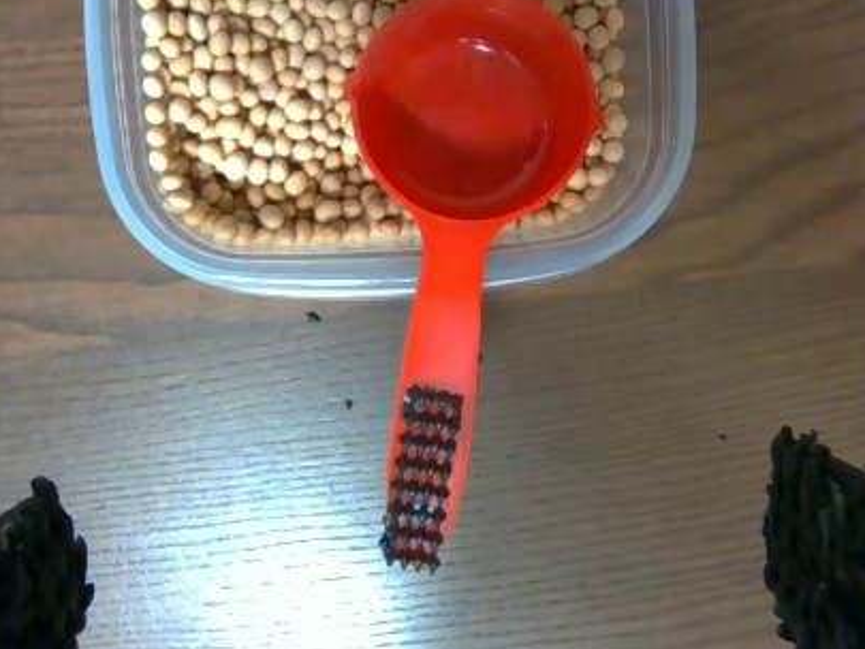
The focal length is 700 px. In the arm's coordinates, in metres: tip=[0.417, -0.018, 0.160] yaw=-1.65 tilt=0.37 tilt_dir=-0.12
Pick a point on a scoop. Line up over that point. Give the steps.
Scoop: at (477, 114)
Where the gripper would land: (391, 389)
Offset right in the image ≈ 0.024 m
Offset up in the image ≈ 0.076 m
Image right, in the arm's axes = (cos(yaw), sin(yaw)) = (cos(-1.65), sin(-1.65)) = (-0.079, -0.997)
Image up, in the arm's axes = (-sin(yaw), cos(yaw)) = (0.997, -0.079)
Move = offset right × image right + offset up × image up = 0.024 × (-0.079, -0.997) + 0.076 × (0.997, -0.079) = (0.074, -0.030) m
New position = tip + move = (0.417, -0.018) + (0.074, -0.030) = (0.491, -0.048) m
Length of the move = √(0.074² + (-0.030)²) = 0.080 m
Already lined up (within 0.02 m)? 0.080 ≥ 0.02, so no
